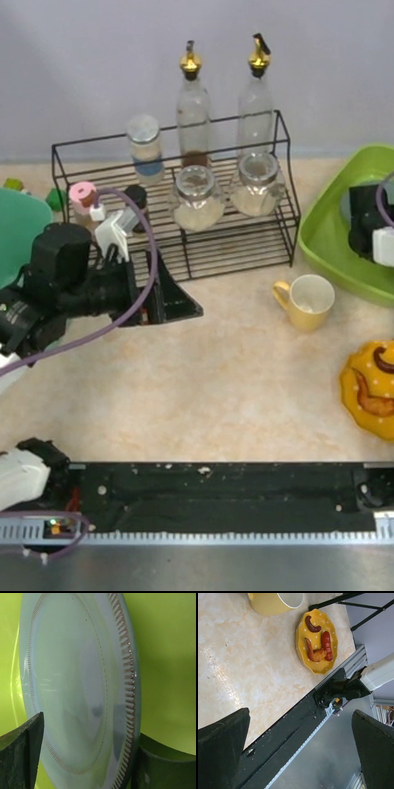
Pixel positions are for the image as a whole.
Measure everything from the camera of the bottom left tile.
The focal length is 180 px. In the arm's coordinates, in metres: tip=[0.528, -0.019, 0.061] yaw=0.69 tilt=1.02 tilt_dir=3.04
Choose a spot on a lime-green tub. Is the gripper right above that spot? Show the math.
Lime-green tub: pixel (193, 654)
Spot straight below the gripper: (81, 715)
Offset right in the picture ≈ 0.070 m
Offset up in the picture ≈ 0.052 m
Picture right, in the arm's axes = (cos(yaw), sin(yaw)) = (cos(0.69), sin(0.69)) = (0.771, 0.637)
Picture up, in the arm's axes = (-sin(yaw), cos(yaw)) = (-0.637, 0.771)
Move = offset right · picture right + offset up · picture up = 0.070 · (0.771, 0.637) + 0.052 · (-0.637, 0.771) = (0.021, 0.085) m
Goal = tip + move = (0.528, -0.019) + (0.021, 0.085) = (0.549, 0.066) m
Distance to move = √(0.021² + 0.085²) = 0.088 m
Lined up (within 0.02 m)? 0.088 ≥ 0.02, so no
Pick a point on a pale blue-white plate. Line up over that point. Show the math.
Pale blue-white plate: pixel (79, 674)
Spot straight below the gripper: (81, 715)
Offset right in the picture ≈ -0.003 m
Offset up in the picture ≈ 0.035 m
Picture right, in the arm's axes = (cos(yaw), sin(yaw)) = (cos(0.69), sin(0.69)) = (0.771, 0.637)
Picture up, in the arm's axes = (-sin(yaw), cos(yaw)) = (-0.637, 0.771)
Move = offset right · picture right + offset up · picture up = -0.003 · (0.771, 0.637) + 0.035 · (-0.637, 0.771) = (-0.025, 0.025) m
Goal = tip + move = (0.528, -0.019) + (-0.025, 0.025) = (0.503, 0.006) m
Distance to move = √((-0.025)² + 0.025²) = 0.035 m
Lined up to begin with (within 0.02 m)? 0.035 ≥ 0.02, so no
